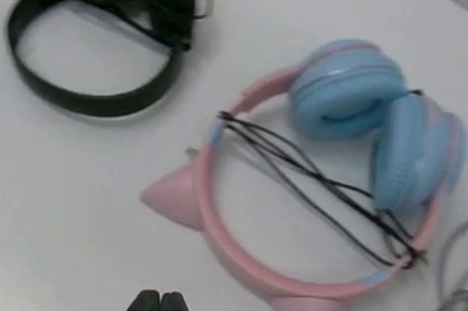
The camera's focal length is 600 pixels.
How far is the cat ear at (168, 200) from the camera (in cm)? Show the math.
True size ≈ 3.9 cm
Edge pixels: (145, 204), (195, 196)
Size in the image = √((195 - 145)² + (204 - 196)²) = 51 px
Depth = focal length × true size / size in the image = 600 × 3.9 / 51 = 45.9 cm
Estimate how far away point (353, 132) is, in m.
0.471
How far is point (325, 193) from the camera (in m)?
0.463
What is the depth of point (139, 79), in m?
0.497
